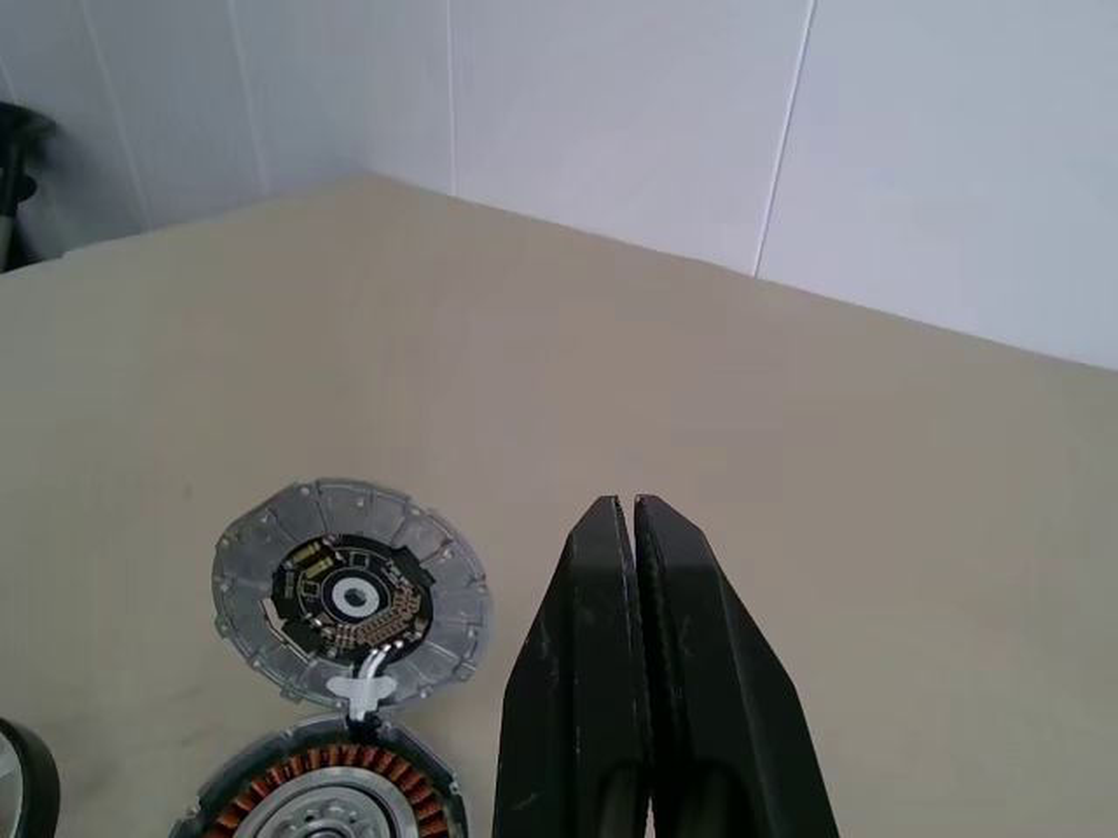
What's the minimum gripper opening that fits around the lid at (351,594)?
89 millimeters

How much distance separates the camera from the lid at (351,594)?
225 millimeters

